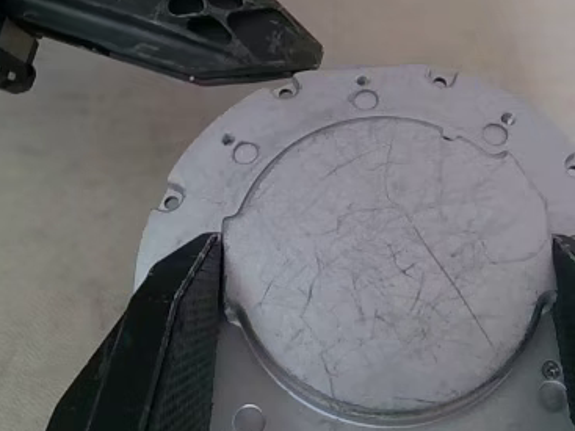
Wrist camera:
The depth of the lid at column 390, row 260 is 99 mm.
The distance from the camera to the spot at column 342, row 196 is 105 mm.
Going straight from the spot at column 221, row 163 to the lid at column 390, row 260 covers 35 mm.
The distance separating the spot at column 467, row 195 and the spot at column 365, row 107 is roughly 25 mm.
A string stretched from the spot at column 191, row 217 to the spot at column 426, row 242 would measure 40 mm.
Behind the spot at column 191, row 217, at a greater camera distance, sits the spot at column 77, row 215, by 59 mm.
